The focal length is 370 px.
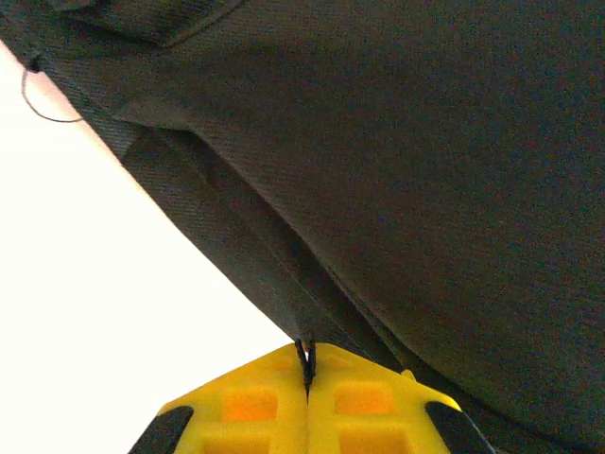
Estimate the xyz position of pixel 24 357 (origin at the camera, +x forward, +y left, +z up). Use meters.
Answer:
(0.150, 0.114, -0.054)

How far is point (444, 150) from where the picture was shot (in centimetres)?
12.0

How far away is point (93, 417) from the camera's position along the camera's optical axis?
15.1 centimetres

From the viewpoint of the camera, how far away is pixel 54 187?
146 mm

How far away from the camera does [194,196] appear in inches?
5.40

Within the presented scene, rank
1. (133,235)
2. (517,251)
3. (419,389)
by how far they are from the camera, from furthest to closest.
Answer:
1. (133,235)
2. (517,251)
3. (419,389)

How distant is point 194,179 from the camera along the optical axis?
137 mm

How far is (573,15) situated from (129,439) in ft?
0.722

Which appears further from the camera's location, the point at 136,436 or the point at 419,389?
the point at 136,436

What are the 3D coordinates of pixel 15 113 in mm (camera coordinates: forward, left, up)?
(145, 113, 44)

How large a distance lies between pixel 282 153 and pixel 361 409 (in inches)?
3.12

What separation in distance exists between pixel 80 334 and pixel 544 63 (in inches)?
7.61

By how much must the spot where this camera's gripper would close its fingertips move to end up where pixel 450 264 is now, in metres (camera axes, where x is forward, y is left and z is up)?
(0.020, -0.043, 0.023)

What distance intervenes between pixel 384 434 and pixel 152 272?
11.4cm

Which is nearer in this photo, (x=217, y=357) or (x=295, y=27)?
(x=295, y=27)

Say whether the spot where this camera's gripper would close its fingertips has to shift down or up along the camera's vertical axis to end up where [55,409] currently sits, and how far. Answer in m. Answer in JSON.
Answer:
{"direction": "down", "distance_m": 0.041}

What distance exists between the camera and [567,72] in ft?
0.373

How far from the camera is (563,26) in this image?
114 mm

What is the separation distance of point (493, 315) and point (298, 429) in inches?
3.19

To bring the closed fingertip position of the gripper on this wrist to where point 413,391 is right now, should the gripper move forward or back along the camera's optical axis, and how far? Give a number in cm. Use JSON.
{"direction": "back", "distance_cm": 2.6}

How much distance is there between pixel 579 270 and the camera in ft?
0.369

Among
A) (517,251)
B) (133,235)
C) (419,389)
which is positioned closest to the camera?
(419,389)

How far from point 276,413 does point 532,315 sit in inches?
3.51

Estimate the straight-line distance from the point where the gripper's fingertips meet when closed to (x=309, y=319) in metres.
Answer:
0.047

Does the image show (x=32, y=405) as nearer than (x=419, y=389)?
No

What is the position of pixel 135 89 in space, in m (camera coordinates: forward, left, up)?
(0.126, 0.057, 0.046)

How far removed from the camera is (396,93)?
12.0cm
